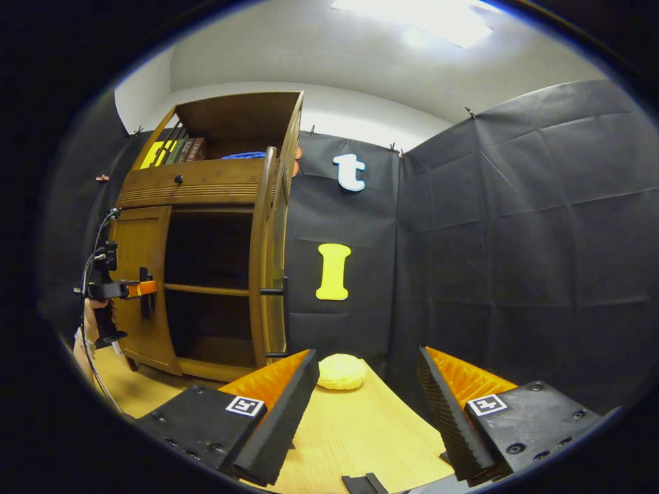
**Question:** Give me the depth of the surface at <428, 257>. Roughly is fine. Spell it out.
**Answer:** Ninety-six centimetres

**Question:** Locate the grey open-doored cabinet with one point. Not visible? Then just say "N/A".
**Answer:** N/A

**Question:** Give the pixel coordinates of the cabinet. Not visible? Then just say "N/A".
**Answer:** <201, 185>

**Question:** Kindly provide the distance between the surface at <430, 161> and the surface at <355, 89>. Roughly is fine. Spell it out.
**Answer:** Two hundred one centimetres

